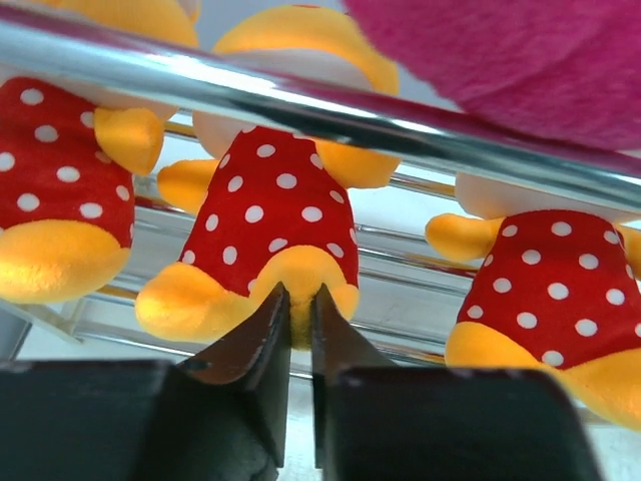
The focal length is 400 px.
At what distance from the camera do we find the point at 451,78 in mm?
53

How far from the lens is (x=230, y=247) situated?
0.537 feet

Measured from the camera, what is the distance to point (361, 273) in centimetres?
43.4

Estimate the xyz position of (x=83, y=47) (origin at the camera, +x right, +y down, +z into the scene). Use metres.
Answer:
(-0.037, -0.031, 0.061)

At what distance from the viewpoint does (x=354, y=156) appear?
169 millimetres

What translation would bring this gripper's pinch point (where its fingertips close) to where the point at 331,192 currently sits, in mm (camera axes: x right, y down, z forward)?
(10, -40, 23)

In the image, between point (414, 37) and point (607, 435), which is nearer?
point (414, 37)

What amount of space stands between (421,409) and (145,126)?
0.172 metres

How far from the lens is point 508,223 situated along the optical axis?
0.210 metres

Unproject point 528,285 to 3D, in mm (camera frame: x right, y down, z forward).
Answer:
(101, 19, 188)

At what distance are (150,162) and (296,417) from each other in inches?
10.94

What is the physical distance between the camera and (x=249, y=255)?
0.526 ft

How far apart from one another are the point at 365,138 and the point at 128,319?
379mm

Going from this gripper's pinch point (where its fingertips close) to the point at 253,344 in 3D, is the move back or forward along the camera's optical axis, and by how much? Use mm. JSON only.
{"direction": "back", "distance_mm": 63}

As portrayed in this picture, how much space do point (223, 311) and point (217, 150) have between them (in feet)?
0.284

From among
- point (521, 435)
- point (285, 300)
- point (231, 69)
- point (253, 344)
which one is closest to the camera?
point (521, 435)

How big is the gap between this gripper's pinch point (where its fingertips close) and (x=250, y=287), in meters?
0.022

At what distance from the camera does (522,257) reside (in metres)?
0.195

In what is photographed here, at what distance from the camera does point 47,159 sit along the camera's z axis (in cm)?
16.8

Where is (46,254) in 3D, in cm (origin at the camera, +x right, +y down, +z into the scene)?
(-10.5, 0.3, 15.1)

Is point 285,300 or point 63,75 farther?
point 285,300

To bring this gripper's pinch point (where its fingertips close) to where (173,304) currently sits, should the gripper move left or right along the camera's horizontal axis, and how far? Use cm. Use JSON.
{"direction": "left", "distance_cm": 5.2}

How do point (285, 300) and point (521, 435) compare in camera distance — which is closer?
point (521, 435)

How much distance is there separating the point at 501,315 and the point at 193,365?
6.41 inches

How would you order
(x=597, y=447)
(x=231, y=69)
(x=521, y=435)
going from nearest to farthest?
(x=521, y=435) < (x=231, y=69) < (x=597, y=447)

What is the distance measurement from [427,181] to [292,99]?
0.219m

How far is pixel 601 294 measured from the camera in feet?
0.585
